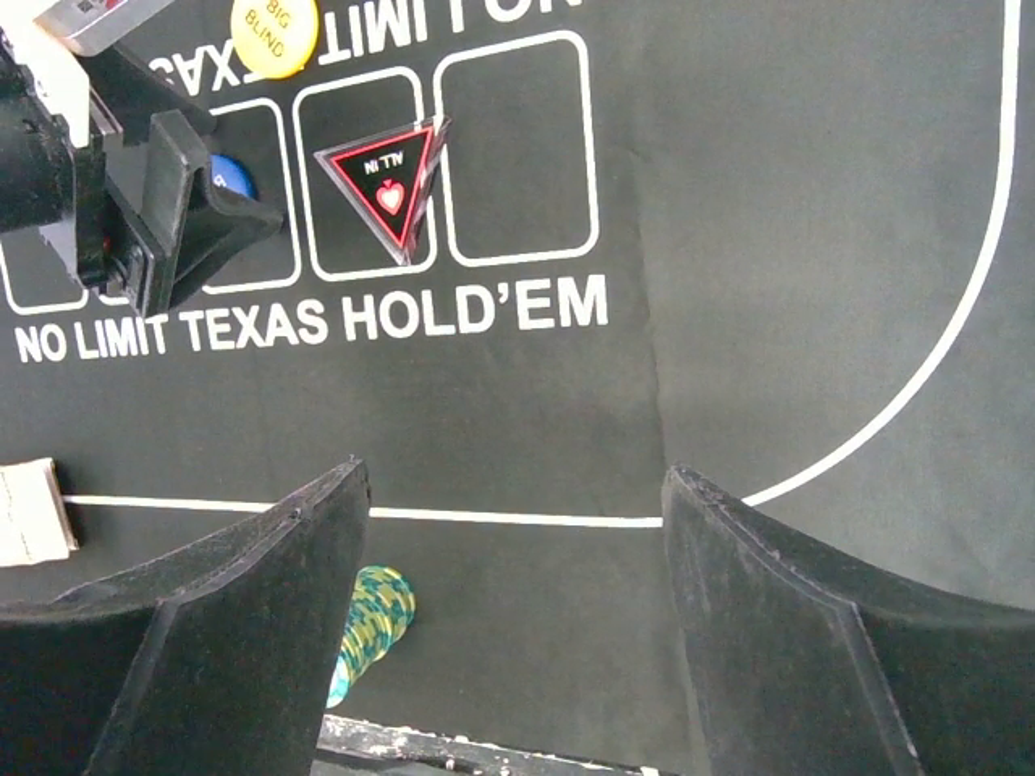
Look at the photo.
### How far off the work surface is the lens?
The camera is at 284 millimeters.

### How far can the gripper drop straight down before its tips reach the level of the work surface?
The drop is 149 millimeters.

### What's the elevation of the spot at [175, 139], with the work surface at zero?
Its height is 110 millimeters.

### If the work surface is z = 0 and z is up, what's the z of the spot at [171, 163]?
It's 109 millimeters up.

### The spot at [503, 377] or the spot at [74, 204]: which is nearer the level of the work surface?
The spot at [503, 377] is lower.

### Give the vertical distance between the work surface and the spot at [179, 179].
Its height is 108 millimeters.

